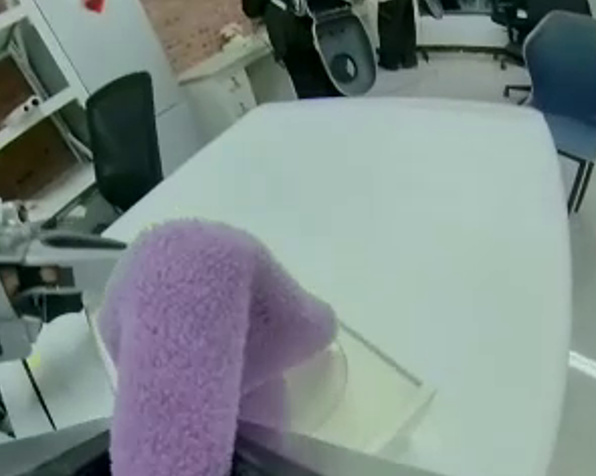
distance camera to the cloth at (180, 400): 6.1 centimetres
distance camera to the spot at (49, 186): 141.4 centimetres
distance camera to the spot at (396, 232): 36.3 centimetres
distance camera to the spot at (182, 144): 171.2 centimetres
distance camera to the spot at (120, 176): 97.8 centimetres
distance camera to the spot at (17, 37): 96.7 centimetres
